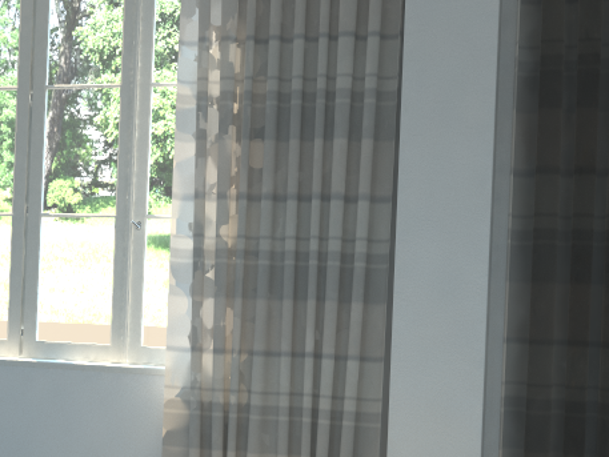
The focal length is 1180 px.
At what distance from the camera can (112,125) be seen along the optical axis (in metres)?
5.47

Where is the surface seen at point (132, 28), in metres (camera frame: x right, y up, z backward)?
(-0.79, 0.92, -5.47)

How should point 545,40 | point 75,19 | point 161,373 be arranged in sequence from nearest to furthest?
point 545,40 → point 161,373 → point 75,19

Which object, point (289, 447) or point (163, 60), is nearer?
point (289, 447)

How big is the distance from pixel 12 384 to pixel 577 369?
252 cm

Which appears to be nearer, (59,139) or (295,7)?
(295,7)

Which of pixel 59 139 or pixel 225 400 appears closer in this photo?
pixel 225 400

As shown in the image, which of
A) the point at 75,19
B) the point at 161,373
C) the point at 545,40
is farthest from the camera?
the point at 75,19

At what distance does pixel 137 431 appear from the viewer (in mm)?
5217

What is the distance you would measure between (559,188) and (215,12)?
5.47 feet

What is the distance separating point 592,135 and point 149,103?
1956 millimetres

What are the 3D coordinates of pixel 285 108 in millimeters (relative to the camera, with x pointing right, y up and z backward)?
(-83, 513, -5134)

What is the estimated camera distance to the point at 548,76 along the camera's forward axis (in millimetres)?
4790

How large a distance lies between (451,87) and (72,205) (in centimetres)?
183

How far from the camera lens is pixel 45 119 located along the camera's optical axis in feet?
18.2

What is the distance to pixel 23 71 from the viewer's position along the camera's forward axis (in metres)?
5.59

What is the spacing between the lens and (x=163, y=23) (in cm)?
544

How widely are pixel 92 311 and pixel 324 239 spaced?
3.88ft

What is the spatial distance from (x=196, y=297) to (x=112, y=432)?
2.49ft

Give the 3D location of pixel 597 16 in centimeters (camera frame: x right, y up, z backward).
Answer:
(113, 81, -477)

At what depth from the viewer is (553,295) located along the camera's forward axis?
4723 mm

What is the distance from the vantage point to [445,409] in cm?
479

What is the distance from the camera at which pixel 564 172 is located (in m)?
4.87
